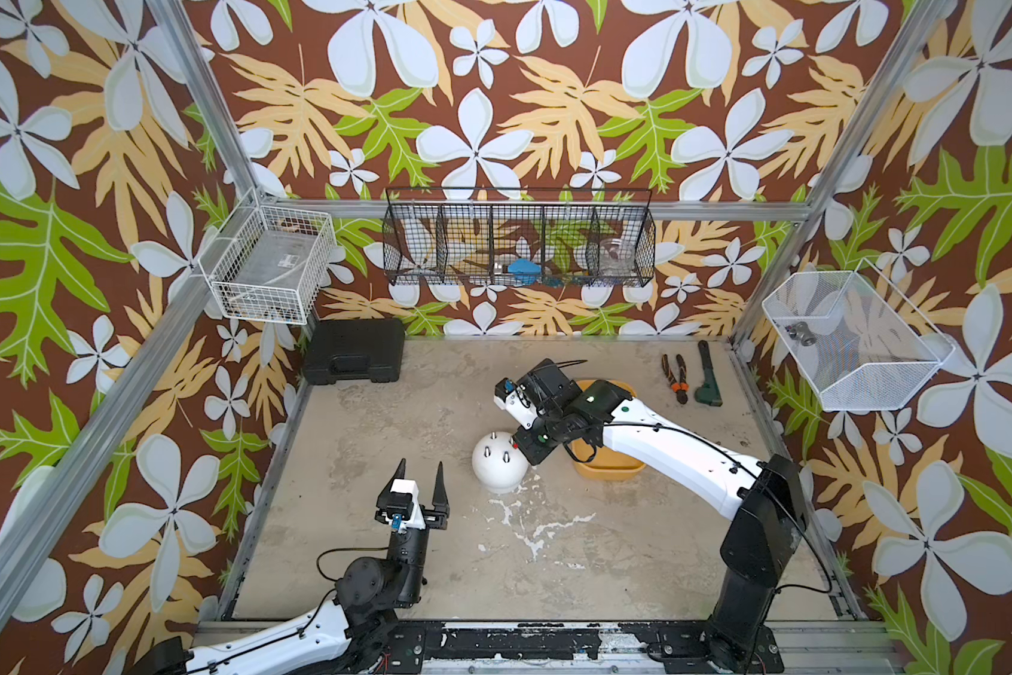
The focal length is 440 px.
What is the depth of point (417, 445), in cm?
101.6
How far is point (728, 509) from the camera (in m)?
0.482
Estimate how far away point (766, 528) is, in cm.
44.8
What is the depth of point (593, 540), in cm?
87.9
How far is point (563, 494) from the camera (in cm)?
94.2
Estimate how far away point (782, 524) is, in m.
0.498
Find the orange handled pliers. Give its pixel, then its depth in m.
(681, 388), 1.108 m
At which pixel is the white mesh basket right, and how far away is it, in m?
(822, 317), 0.916 m
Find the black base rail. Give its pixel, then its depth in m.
(677, 647), 0.754 m
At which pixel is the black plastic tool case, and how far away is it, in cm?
(359, 350), 120.6 cm
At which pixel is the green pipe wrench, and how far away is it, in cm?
(709, 393), 110.2 cm
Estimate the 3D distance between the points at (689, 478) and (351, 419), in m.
0.814
